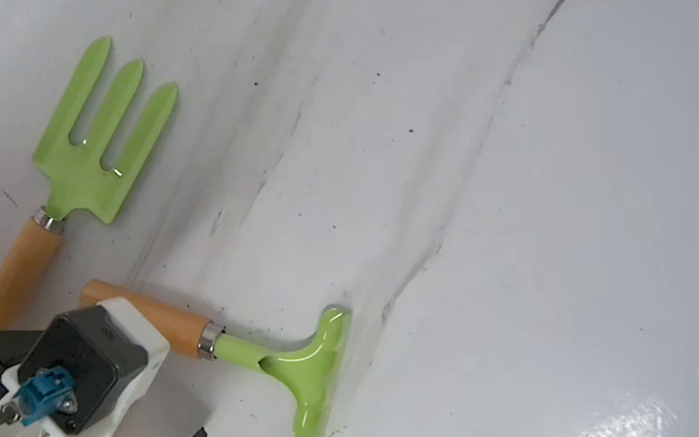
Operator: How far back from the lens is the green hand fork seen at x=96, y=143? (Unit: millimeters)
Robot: approximately 339 mm
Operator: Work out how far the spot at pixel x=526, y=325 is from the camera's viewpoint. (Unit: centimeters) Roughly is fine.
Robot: approximately 30 cm
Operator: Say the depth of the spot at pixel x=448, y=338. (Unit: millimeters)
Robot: approximately 307 mm
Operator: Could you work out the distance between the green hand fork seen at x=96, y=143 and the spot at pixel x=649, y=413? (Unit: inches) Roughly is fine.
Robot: approximately 13 in
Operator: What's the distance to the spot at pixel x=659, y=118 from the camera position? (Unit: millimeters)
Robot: approximately 296 mm
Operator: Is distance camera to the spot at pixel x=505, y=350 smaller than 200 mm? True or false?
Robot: false
